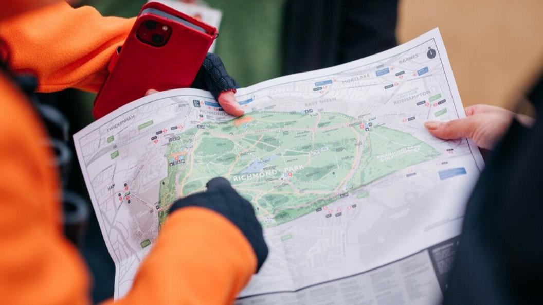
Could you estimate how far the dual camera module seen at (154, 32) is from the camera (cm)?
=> I'd estimate 78.1 cm.
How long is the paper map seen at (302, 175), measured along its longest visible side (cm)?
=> Looks like 41.3 cm.
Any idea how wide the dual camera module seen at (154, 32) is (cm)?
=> 2.7 cm or so.
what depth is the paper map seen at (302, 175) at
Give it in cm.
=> It's about 75.1 cm away.
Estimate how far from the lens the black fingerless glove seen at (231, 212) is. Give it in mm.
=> 639 mm.
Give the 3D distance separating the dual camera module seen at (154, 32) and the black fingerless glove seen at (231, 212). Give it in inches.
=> Best guess: 9.8 in.
